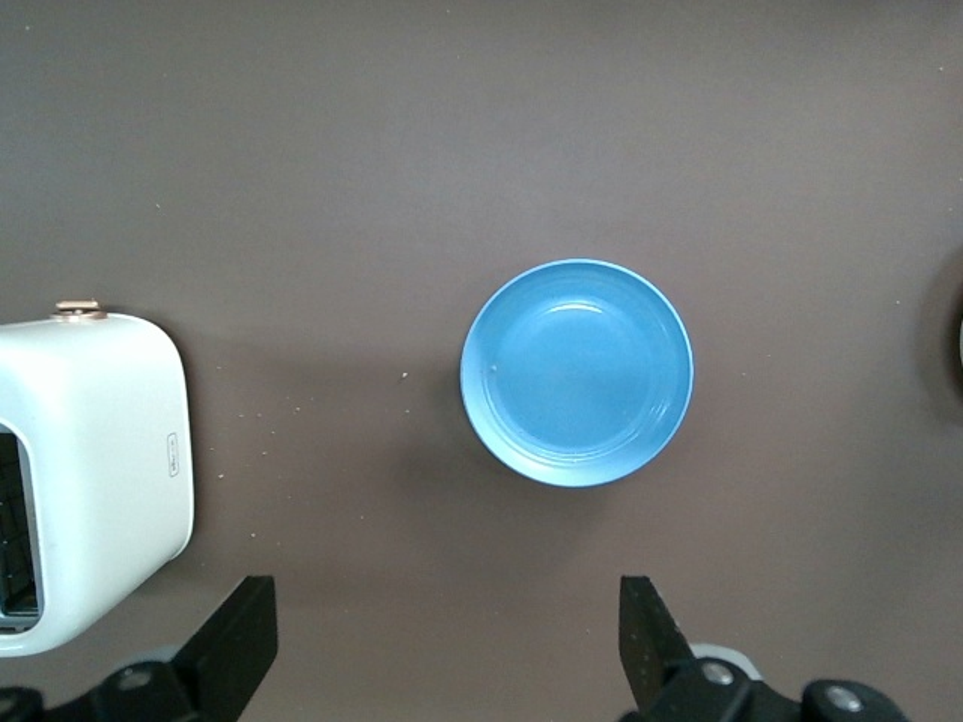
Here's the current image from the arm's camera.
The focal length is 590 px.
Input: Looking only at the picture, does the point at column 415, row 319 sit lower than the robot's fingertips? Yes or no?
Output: No.
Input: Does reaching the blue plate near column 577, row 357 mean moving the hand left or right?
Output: Hmm, right.
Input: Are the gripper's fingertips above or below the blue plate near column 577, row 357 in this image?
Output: The gripper's fingertips appear below the blue plate near column 577, row 357 in the image.
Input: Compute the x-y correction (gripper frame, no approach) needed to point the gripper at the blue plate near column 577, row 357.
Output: You'd move 8.9 centimeters right and 4.0 centimeters up.
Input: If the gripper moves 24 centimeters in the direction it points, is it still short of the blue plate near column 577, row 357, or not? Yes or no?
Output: yes
